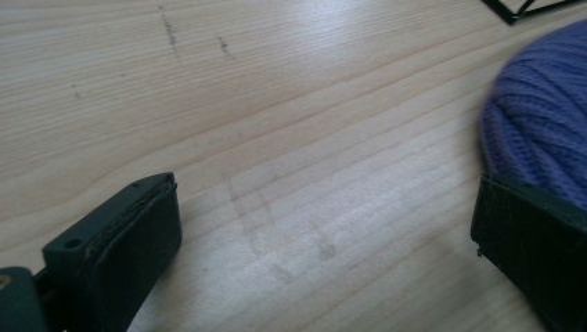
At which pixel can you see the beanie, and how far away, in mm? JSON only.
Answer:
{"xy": [540, 132], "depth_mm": 101}

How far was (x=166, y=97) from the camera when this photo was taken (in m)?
0.13

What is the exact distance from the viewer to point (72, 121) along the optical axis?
0.12 meters

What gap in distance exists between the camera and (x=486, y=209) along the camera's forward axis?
82 millimetres

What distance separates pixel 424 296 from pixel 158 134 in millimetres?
112

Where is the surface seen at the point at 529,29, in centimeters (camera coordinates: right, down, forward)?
(12.7, -7.4, 16.1)

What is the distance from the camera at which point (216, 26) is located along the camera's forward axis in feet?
0.48

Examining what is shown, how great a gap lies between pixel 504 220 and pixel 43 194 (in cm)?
14.4

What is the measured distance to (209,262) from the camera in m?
0.10

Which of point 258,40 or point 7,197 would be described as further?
point 258,40

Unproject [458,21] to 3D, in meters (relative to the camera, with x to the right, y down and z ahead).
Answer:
(0.089, -0.078, 0.160)

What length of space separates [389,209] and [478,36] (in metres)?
0.11

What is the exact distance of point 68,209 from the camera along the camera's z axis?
10.2 cm

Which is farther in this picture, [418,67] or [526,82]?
[418,67]

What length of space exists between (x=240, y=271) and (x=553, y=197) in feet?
0.28

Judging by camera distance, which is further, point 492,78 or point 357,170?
point 492,78

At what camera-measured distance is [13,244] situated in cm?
9.6

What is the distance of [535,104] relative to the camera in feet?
0.34
